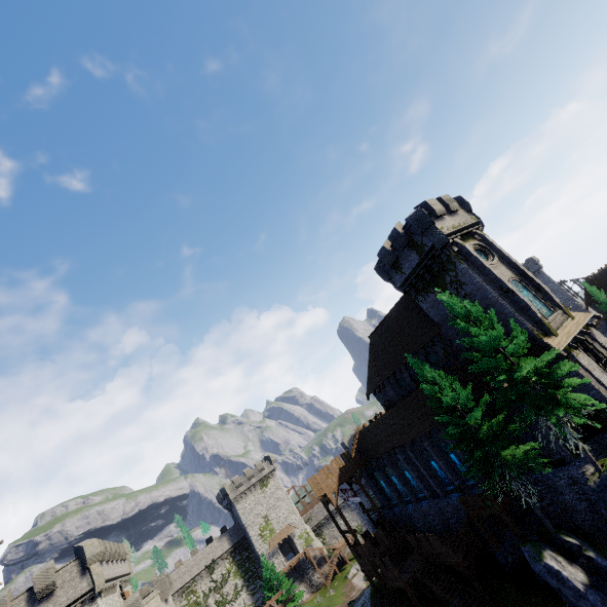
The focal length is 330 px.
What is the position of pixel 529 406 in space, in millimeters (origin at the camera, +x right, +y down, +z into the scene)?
(12500, 5682, 18190)

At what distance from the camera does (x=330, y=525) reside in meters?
66.2

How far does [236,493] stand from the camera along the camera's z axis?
6323 cm

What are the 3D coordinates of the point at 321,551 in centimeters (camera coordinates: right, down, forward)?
(338, 4501, 6036)

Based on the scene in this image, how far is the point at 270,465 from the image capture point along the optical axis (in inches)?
2662

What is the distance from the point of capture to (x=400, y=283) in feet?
100

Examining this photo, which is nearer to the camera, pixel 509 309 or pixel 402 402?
pixel 509 309

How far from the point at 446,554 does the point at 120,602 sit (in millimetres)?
33117

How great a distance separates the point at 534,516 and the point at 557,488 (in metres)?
3.38

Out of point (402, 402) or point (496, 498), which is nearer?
point (496, 498)

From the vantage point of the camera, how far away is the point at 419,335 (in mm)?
31708

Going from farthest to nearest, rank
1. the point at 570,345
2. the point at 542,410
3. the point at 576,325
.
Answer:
the point at 576,325 > the point at 570,345 > the point at 542,410

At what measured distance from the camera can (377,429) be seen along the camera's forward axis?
38728mm

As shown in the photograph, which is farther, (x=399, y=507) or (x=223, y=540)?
(x=223, y=540)

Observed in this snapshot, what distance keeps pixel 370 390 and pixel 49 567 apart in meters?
33.9

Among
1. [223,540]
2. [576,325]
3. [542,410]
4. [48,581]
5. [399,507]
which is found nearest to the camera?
[542,410]

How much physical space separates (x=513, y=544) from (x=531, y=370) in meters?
16.2

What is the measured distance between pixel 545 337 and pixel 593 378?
11.8 ft

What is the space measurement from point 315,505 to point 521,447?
57.1m

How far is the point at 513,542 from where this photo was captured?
25080mm

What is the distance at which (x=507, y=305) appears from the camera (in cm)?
2427

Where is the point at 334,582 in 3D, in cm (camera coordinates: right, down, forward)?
(527, 4761, 5664)

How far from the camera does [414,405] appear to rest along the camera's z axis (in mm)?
32400
